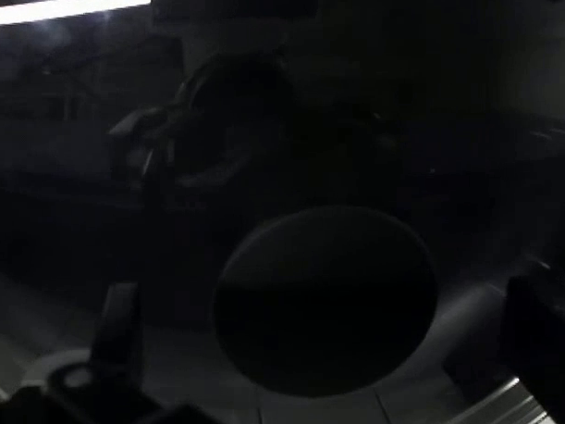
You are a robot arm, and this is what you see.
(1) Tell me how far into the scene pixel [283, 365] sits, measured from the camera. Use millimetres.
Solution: 168 millimetres
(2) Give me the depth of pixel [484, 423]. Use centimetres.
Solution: 28.5 centimetres
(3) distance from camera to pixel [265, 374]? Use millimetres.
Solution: 168 millimetres
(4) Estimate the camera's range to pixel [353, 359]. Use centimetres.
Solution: 17.1 centimetres
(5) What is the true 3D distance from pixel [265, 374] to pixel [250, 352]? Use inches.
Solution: 0.3 inches
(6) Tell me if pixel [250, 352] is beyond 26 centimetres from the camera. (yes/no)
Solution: no
